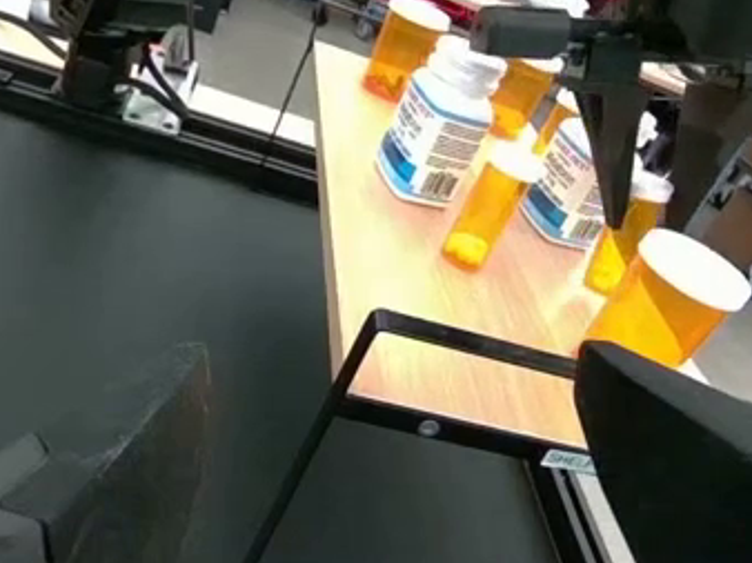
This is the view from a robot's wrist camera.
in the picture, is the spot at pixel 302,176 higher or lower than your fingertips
In the picture, the spot at pixel 302,176 appears higher than the fingertips.
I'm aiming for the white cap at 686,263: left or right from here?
Right, as far as I can tell.
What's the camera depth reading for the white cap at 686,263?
It's about 11.6 in away.
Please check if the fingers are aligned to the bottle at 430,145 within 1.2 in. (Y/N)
N
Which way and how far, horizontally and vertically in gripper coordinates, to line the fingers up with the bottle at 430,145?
It's 1.8 in right and 1.1 in down in the gripper's frame.
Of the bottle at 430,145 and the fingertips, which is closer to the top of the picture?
The bottle at 430,145 is closer to the top edge than the fingertips.
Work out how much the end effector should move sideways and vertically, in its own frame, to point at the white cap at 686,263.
Shift 5.5 in right and 2.2 in down.
